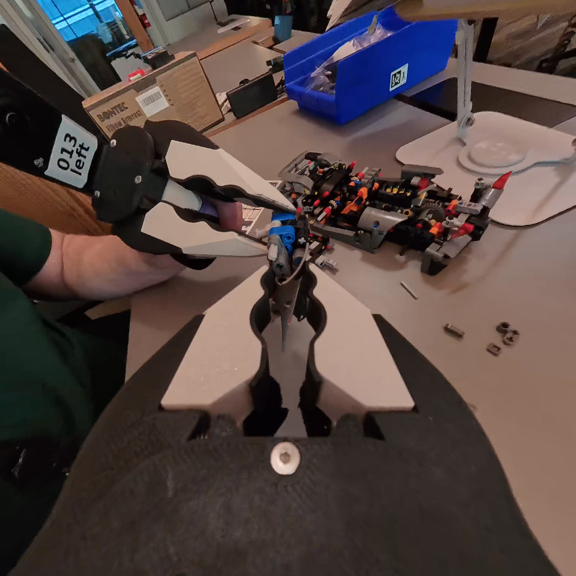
Give the 3D distance separating the spot at 230,318 and the spot at 452,498.
A) 7.5 cm
B) 5.0 cm
C) 3.4 cm
D) 2.3 cm
=> A
Give the 3D distance separating the spot at 216,184 and the spot at 404,477.
A) 8.0 cm
B) 16.5 cm
=> B
Give the 3D distance separating the spot at 26,37 and the spot at 10,13.
A) 20.7 cm
B) 41.8 cm
C) 10.3 cm
=> A
